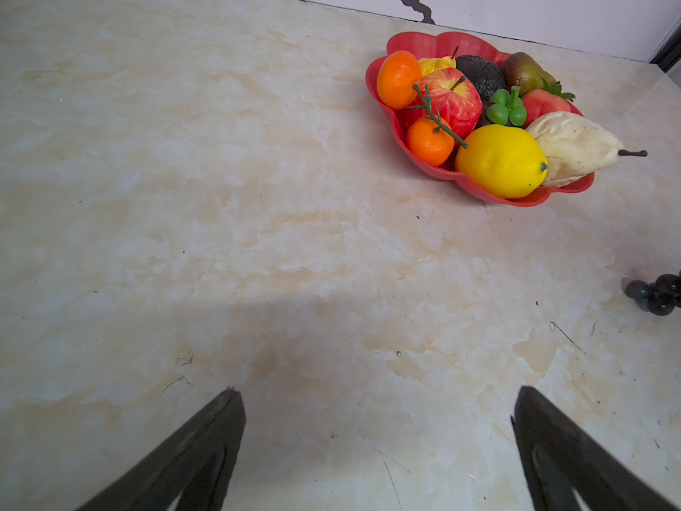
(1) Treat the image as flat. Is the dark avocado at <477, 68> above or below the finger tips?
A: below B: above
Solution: B
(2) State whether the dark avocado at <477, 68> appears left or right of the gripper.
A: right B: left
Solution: A
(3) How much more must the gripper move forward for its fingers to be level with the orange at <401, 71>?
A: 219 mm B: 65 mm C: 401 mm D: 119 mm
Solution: A
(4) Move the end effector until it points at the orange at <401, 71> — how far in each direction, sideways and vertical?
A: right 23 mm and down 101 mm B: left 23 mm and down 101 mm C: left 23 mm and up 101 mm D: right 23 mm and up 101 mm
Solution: D
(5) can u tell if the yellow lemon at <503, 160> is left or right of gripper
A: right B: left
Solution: A
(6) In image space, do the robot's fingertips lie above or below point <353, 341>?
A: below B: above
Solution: A
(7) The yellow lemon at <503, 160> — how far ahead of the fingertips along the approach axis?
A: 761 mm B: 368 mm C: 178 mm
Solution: C
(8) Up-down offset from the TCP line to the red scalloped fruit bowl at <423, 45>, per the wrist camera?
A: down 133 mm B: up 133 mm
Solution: B
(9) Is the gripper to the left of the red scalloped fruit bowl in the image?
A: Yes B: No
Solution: A
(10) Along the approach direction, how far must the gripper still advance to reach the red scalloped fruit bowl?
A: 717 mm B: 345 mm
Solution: B
